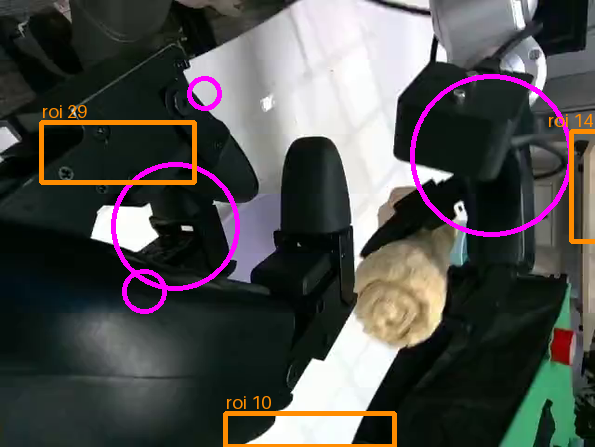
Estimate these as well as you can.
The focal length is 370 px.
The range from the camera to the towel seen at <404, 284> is 0.22 m.
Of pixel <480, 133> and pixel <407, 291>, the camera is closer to pixel <480, 133>.
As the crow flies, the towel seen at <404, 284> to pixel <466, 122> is 0.10 m.
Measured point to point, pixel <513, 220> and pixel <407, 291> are 0.09 m apart.
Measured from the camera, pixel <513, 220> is 0.24 m away.
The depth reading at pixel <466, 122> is 0.18 m.
